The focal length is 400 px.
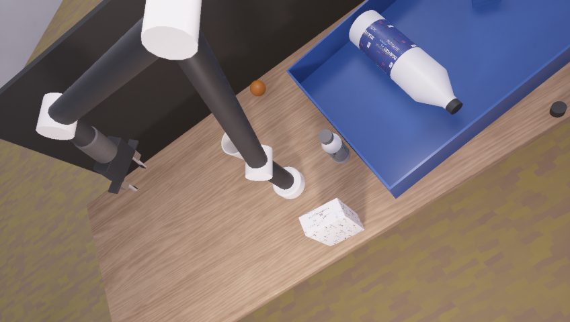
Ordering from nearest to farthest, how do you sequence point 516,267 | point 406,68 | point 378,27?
point 406,68
point 378,27
point 516,267

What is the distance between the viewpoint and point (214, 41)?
1160mm

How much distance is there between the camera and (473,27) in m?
0.900

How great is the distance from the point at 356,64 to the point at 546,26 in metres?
0.404

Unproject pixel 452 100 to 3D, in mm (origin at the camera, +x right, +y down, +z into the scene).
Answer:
(338, -123, 808)

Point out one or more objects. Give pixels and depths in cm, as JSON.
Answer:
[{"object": "cap", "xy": [558, 109], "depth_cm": 76.1}, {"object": "bottle", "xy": [334, 146], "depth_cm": 84.7}, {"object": "ball", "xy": [257, 88], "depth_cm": 105.4}]

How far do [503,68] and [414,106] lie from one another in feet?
0.637

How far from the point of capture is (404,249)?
55.61 inches

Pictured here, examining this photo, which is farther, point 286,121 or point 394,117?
point 286,121

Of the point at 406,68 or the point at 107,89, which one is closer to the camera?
the point at 107,89

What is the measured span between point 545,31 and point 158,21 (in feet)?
2.680

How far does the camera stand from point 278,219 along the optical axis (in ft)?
3.121

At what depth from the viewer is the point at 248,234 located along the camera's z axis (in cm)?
97.1

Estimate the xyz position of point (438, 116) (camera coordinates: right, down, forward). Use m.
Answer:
(0.334, -0.097, 0.869)

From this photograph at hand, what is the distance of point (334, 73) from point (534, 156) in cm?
80.8

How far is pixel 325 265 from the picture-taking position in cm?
88.3

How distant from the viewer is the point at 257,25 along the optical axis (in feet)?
3.878

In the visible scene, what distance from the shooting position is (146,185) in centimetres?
115.7
